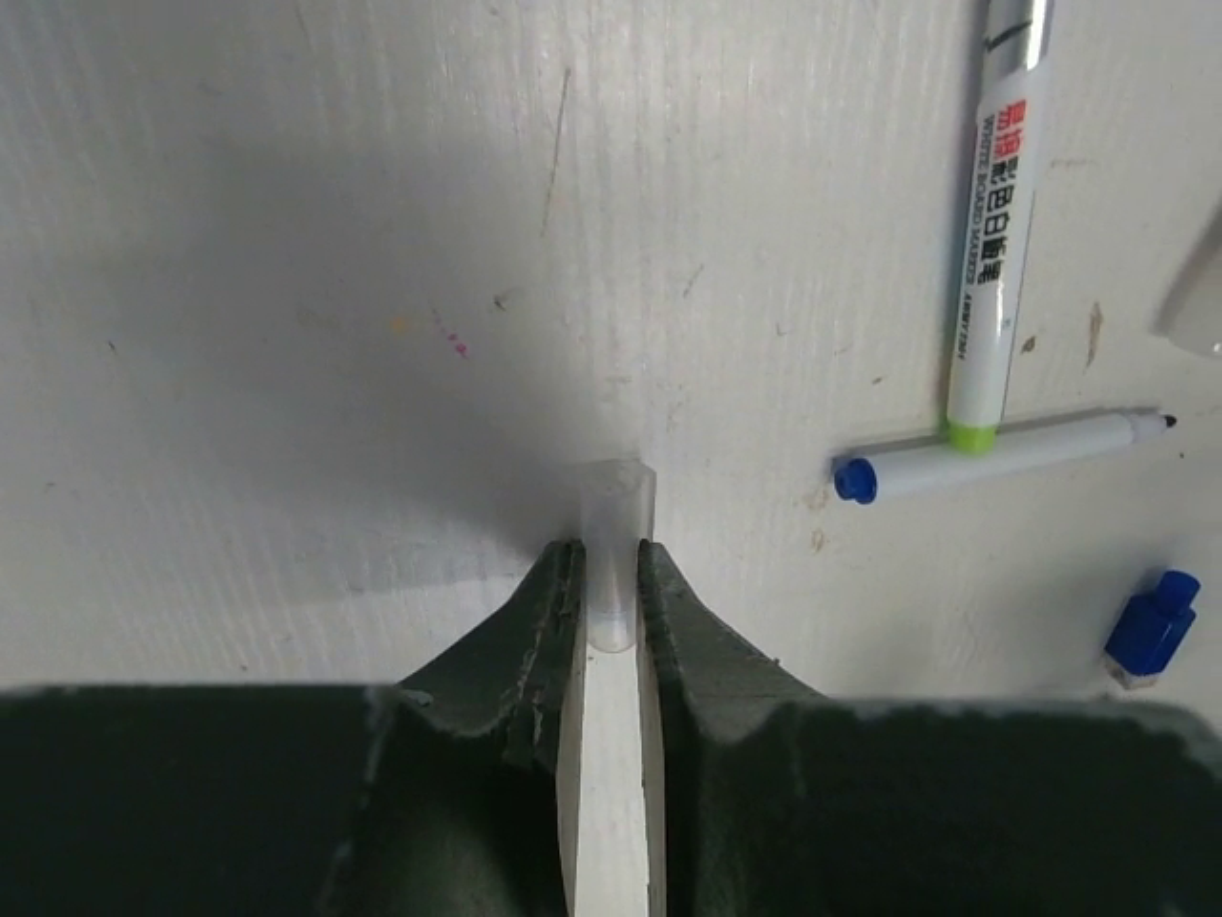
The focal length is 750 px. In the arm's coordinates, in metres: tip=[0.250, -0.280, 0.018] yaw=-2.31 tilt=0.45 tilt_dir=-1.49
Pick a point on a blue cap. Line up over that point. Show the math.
Blue cap: at (1156, 619)
Where the gripper would land: (608, 548)
Error right in the picture ≈ 0.162 m
Error up in the picture ≈ -0.056 m
Picture right, in the arm's axes = (cos(yaw), sin(yaw)) = (cos(-2.31), sin(-2.31)) = (-0.674, -0.739)
Picture up, in the arm's axes = (-sin(yaw), cos(yaw)) = (0.739, -0.674)
Move = error right × picture right + error up × picture up = 0.162 × (-0.674, -0.739) + (-0.056) × (0.739, -0.674) = (-0.151, -0.082) m
Goal = tip + move = (0.250, -0.280) + (-0.151, -0.082) = (0.099, -0.362) m
Length of the move = √((-0.151)² + (-0.082)²) = 0.172 m
Lined up to begin with (within 0.02 m)? 0.172 ≥ 0.02, so no
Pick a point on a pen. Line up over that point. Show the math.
Pen: at (1007, 115)
Where the gripper would land: (608, 548)
Error right in the picture ≈ 0.063 m
Error up in the picture ≈ 0.079 m
Picture right, in the arm's axes = (cos(yaw), sin(yaw)) = (cos(-2.31), sin(-2.31)) = (-0.674, -0.739)
Picture up, in the arm's axes = (-sin(yaw), cos(yaw)) = (0.739, -0.674)
Move = error right × picture right + error up × picture up = 0.063 × (-0.674, -0.739) + 0.079 × (0.739, -0.674) = (0.016, -0.100) m
Goal = tip + move = (0.250, -0.280) + (0.016, -0.100) = (0.266, -0.380) m
Length of the move = √(0.016² + (-0.100)²) = 0.101 m
Lined up to begin with (within 0.02 m)? 0.101 ≥ 0.02, so no
